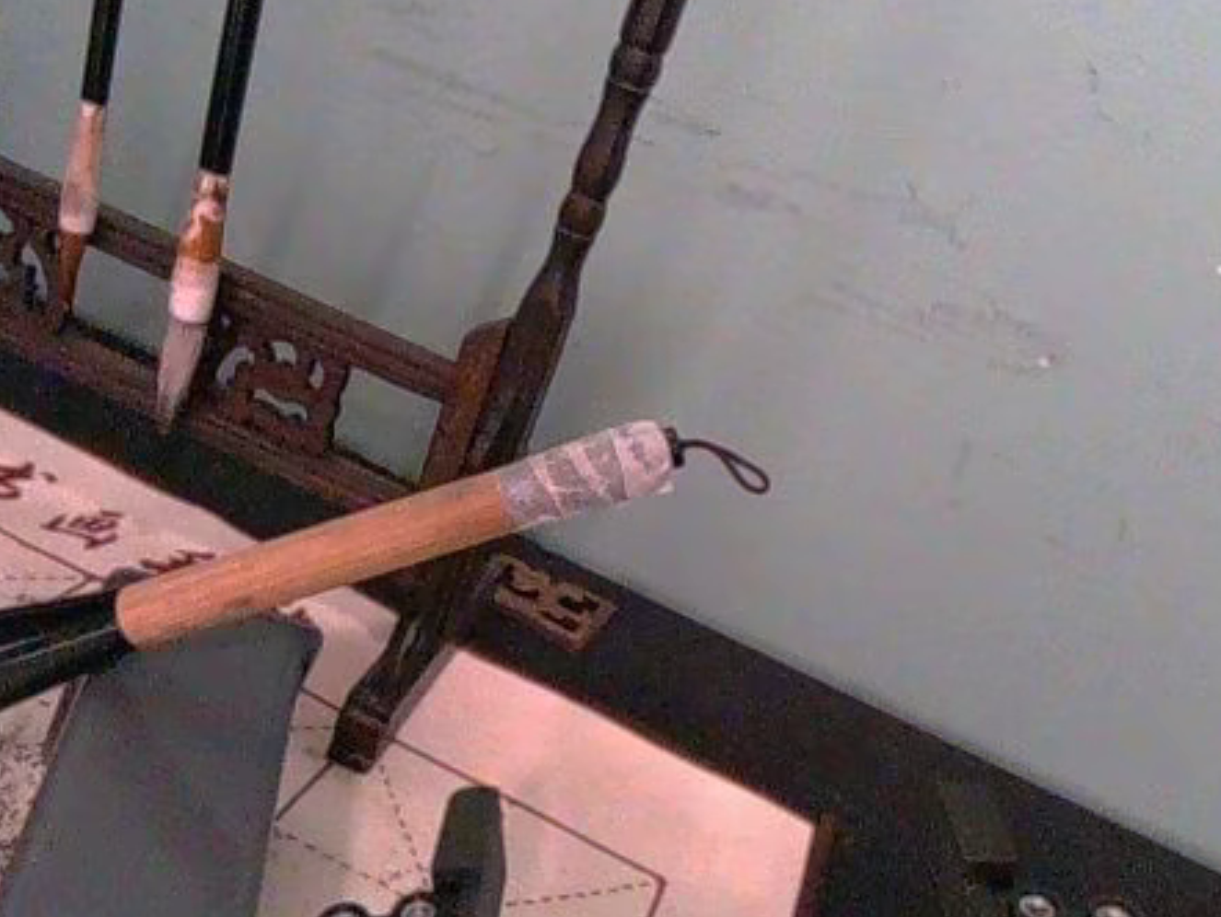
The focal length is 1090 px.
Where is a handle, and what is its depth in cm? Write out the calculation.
Pixel: (625, 462)
Opposite edges: (117, 618), (669, 450)
Size in the image = sqrt((669 - 117)^2 + (618 - 450)^2) = 577 px
Physical size: about 11.5 cm
Distance = focal length * physical size / size in the image = 1090 * 11.5 / 577 = 21.7 cm
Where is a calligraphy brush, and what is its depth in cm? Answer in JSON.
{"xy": [200, 241], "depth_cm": 30.1}
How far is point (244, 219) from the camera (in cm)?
44.7
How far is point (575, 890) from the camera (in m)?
0.30
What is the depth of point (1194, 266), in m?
0.36
